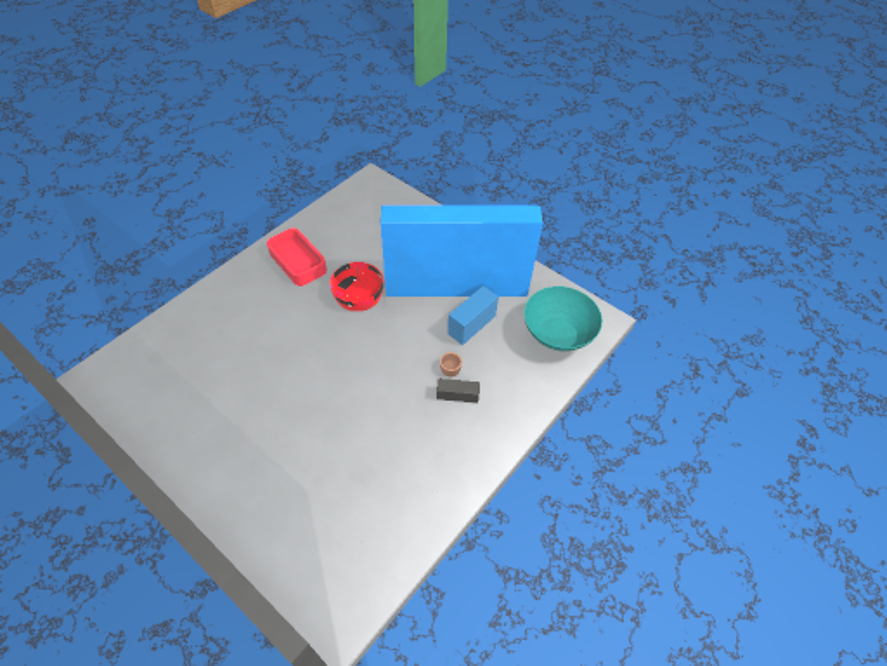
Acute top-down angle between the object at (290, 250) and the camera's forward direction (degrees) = 41
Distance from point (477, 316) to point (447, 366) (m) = 0.097
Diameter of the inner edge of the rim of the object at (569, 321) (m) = 0.128
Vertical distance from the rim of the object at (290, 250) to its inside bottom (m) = 0.021
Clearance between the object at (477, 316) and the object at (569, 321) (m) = 0.048
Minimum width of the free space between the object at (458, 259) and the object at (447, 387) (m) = 0.192
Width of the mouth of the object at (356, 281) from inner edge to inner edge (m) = 0.090
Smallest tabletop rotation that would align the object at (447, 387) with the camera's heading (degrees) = 86
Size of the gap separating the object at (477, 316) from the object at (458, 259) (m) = 0.021
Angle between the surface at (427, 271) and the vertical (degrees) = 0
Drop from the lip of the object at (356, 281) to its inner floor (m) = 0.028
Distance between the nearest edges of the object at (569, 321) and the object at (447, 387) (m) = 0.120
